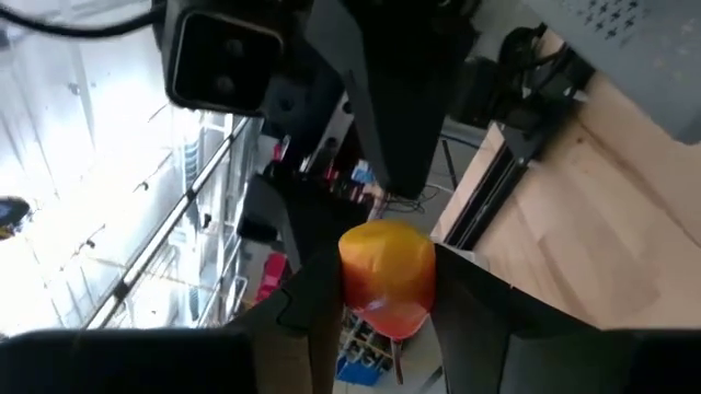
From this vantage point, how far off is the orange-yellow fruit at (386, 257)?
Answer:
0.089 m
From this vantage point, how far off is the point at (536, 263)?
Answer:
0.459 m
From this vantage point, how far off is the point at (641, 34)?
Answer:
0.181 m
From this vantage point, how far off is the point at (228, 223)?
Answer:
5.315 m
From this vantage point, how far off is the point at (516, 106)?
Answer:
0.486 m
From this vantage point, how far off is the point at (527, 267)?
Answer:
0.474 m
Camera distance of the point at (110, 187)?
Answer:
3.511 m
Give me the depth of the point at (684, 298).
Answer:
0.274 m
